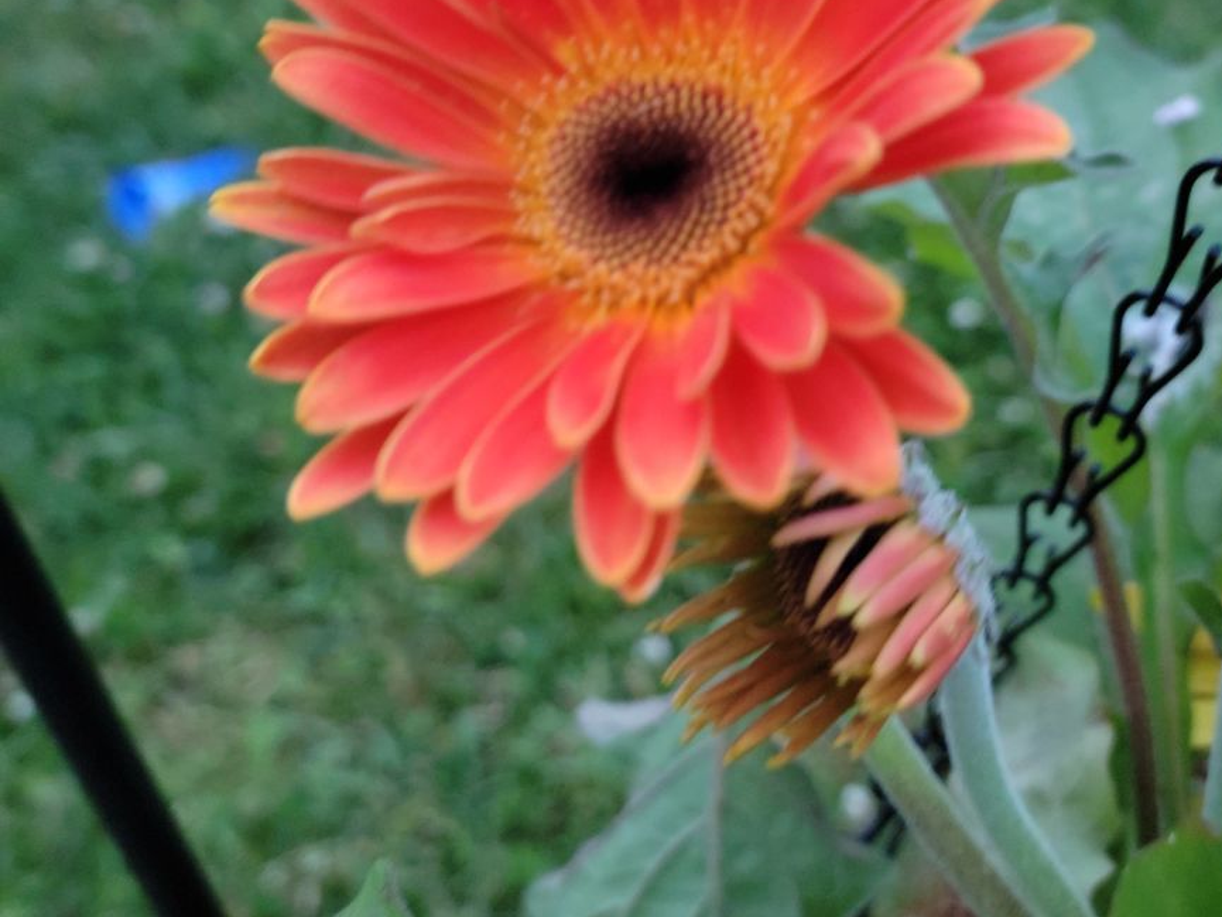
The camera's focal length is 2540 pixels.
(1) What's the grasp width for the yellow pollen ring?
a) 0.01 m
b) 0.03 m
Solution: b
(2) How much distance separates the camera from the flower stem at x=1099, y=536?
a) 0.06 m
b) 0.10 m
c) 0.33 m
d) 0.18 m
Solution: c
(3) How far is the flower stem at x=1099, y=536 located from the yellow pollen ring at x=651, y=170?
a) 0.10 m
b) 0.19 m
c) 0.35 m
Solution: a
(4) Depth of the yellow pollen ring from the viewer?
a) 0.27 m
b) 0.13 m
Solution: a
